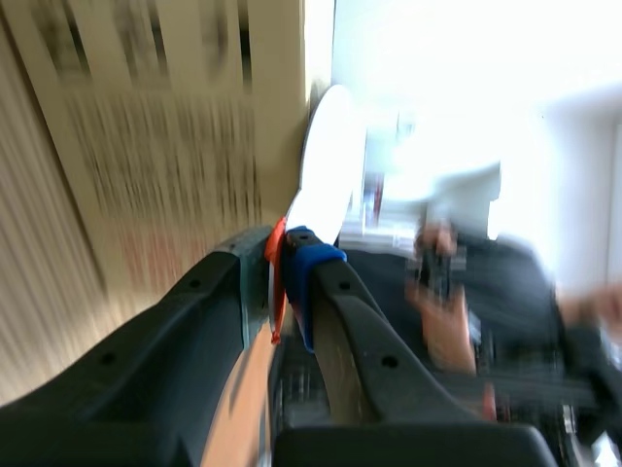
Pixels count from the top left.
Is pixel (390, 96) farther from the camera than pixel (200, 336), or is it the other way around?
pixel (390, 96)

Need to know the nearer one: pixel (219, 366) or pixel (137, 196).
pixel (219, 366)

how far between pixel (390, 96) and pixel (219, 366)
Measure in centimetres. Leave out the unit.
264.4

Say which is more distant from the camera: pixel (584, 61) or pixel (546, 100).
pixel (546, 100)

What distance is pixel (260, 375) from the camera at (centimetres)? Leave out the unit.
59.5

